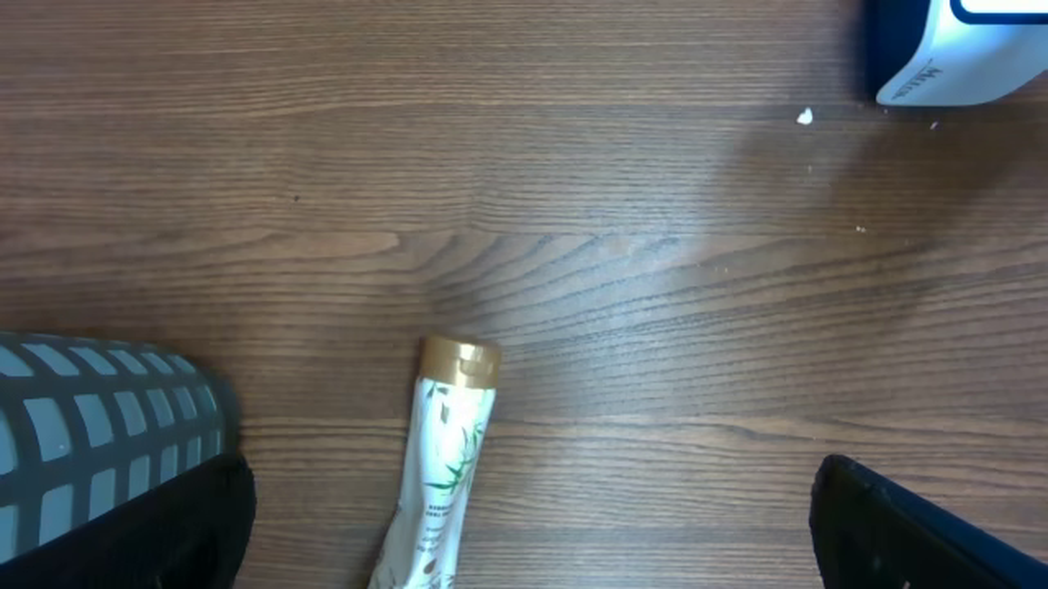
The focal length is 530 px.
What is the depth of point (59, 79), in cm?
35.5
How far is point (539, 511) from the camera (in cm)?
34.4
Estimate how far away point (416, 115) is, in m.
0.358
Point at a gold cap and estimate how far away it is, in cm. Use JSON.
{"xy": [460, 359], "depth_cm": 30.2}
